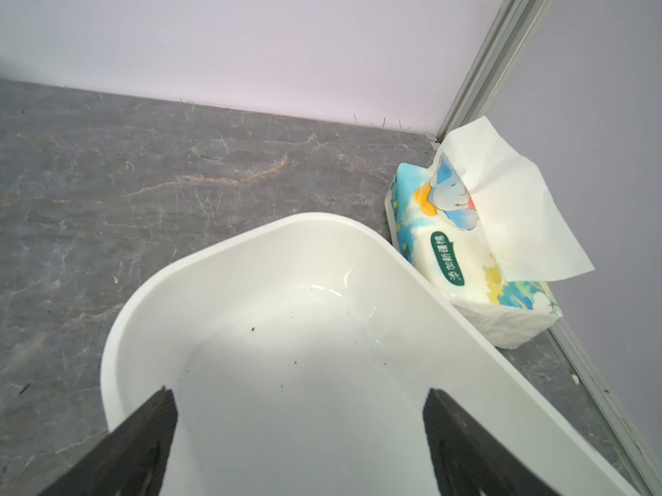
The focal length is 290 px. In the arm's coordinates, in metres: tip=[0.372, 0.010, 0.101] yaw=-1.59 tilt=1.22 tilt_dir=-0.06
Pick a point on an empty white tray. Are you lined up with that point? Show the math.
Empty white tray: at (283, 351)
Spot straight below the gripper: (277, 454)
Offset right in the image: about 0.002 m
Offset up in the image: about 0.055 m
Image right, in the arm's axes = (cos(yaw), sin(yaw)) = (cos(-1.59), sin(-1.59)) = (-0.019, -1.000)
Image up, in the arm's axes = (-sin(yaw), cos(yaw)) = (1.000, -0.019)
Move = offset right * image right + offset up * image up = 0.002 * (-0.019, -1.000) + 0.055 * (1.000, -0.019) = (0.055, -0.003) m
New position = tip + move = (0.372, 0.010) + (0.055, -0.003) = (0.427, 0.007) m
Length of the move = sqrt(0.055^2 + (-0.003)^2) = 0.055 m
Lined up (within 0.02 m)? 0.055 >= 0.02, so no
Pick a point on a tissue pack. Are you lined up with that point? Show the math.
Tissue pack: at (458, 245)
Spot straight below the gripper: (277, 454)
Offset right in the image: about 0.119 m
Offset up in the image: about 0.108 m
Image right, in the arm's axes = (cos(yaw), sin(yaw)) = (cos(-1.59), sin(-1.59)) = (-0.019, -1.000)
Image up, in the arm's axes = (-sin(yaw), cos(yaw)) = (1.000, -0.019)
Move = offset right * image right + offset up * image up = 0.119 * (-0.019, -1.000) + 0.108 * (1.000, -0.019) = (0.106, -0.121) m
New position = tip + move = (0.372, 0.010) + (0.106, -0.121) = (0.478, -0.111) m
Length of the move = sqrt(0.106^2 + (-0.121)^2) = 0.161 m
Lined up (within 0.02 m)? 0.161 >= 0.02, so no
